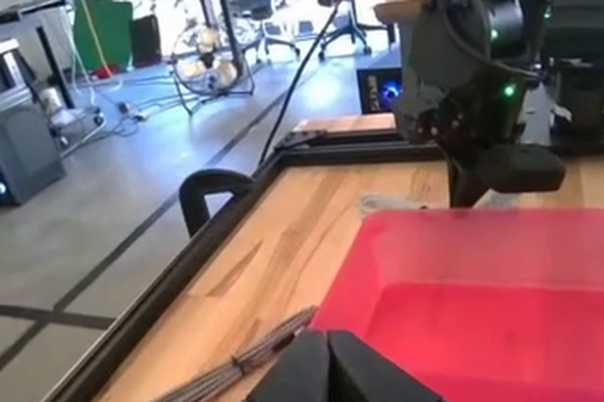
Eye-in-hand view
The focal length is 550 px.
Lateral offset direction of the pink bin near x=546, y=315 relative to the TCP: left or right? Right
